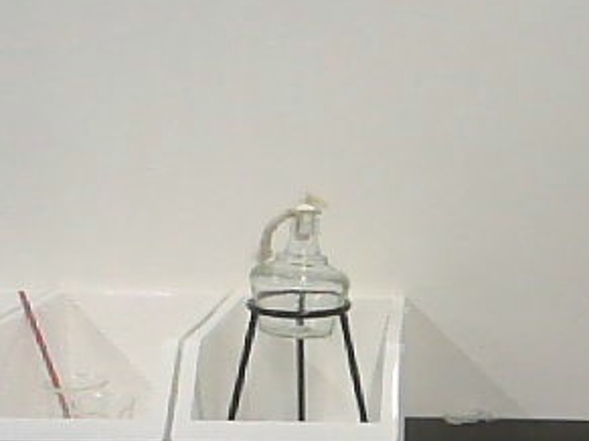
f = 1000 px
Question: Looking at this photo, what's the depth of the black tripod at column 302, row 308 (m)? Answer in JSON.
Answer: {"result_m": 0.754}

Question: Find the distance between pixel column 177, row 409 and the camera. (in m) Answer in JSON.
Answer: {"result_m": 0.702}

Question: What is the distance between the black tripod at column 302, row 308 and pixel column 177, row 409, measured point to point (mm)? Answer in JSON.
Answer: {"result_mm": 120}

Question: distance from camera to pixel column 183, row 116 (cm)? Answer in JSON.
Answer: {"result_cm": 90.3}

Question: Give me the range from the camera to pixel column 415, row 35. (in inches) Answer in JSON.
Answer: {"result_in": 34.2}

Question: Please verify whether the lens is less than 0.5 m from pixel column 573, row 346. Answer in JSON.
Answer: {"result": false}

